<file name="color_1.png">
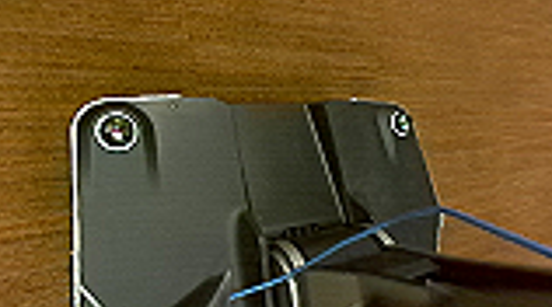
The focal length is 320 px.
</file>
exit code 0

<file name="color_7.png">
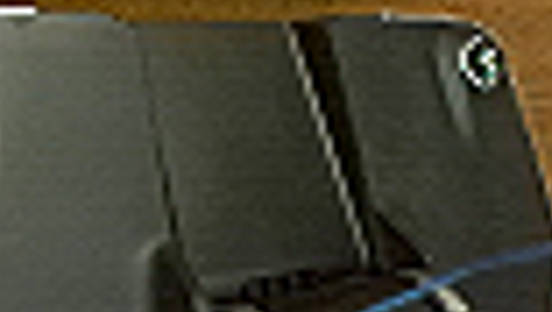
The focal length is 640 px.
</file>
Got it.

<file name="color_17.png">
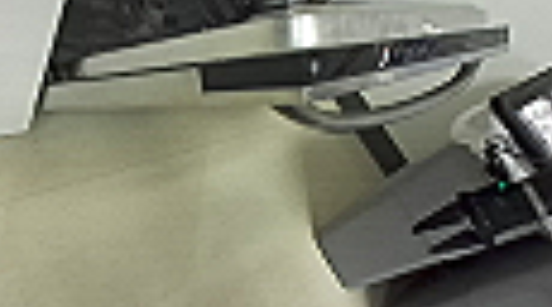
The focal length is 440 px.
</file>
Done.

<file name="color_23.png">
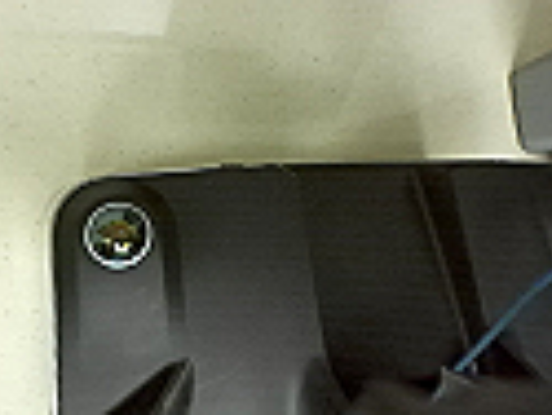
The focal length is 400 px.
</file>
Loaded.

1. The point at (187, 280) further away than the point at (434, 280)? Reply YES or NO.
NO.
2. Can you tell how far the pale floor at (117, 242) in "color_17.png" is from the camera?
From where the picture was taken, the pale floor at (117, 242) in "color_17.png" is about 1010mm away.
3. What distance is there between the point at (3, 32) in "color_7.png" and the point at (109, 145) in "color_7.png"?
Measured in 3D, the distance from the point at (3, 32) in "color_7.png" to the point at (109, 145) in "color_7.png" is 116mm.
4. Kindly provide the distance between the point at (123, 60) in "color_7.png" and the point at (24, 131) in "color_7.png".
From the point at (123, 60) in "color_7.png" to the point at (24, 131) in "color_7.png" it is 97mm.
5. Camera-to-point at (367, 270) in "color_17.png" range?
The picture puts the point at (367, 270) in "color_17.png" at a depth of 1217mm.
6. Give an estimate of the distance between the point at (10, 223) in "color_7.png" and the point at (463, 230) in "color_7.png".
As the crow flies, the point at (10, 223) in "color_7.png" to the point at (463, 230) in "color_7.png" is 410mm.
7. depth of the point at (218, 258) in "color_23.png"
From the lens, the point at (218, 258) in "color_23.png" is about 356mm away.
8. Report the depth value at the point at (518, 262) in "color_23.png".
The z-distance from the camera to the point at (518, 262) in "color_23.png" is 478mm.
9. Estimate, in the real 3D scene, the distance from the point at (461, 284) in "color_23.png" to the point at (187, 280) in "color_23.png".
From the point at (461, 284) in "color_23.png" to the point at (187, 280) in "color_23.png" it is 306mm.
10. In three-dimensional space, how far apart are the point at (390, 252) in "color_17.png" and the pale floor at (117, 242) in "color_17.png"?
The estimated distance from the pale floor at (117, 242) in "color_17.png" to the point at (390, 252) in "color_17.png" is 682mm.
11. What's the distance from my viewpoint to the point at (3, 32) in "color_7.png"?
In camera coordinates, the point at (3, 32) in "color_7.png" has a depth of 464mm.
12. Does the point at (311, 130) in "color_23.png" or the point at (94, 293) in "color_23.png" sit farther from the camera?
Of the point at (311, 130) in "color_23.png" and the point at (94, 293) in "color_23.png", the camera is farther from the point at (311, 130) in "color_23.png".
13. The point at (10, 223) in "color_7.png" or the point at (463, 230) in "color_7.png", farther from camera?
Of the two, the point at (10, 223) in "color_7.png" and the point at (463, 230) in "color_7.png", the farther is the point at (463, 230) in "color_7.png".
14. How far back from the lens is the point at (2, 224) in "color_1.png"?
Along the camera's viewing axis, the point at (2, 224) in "color_1.png" is 554mm out.
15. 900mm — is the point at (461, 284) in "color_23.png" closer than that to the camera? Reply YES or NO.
YES.
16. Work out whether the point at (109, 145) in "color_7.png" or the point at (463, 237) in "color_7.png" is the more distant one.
For the point at (109, 145) in "color_7.png" versus the point at (463, 237) in "color_7.png", the deeper object is the point at (463, 237) in "color_7.png".
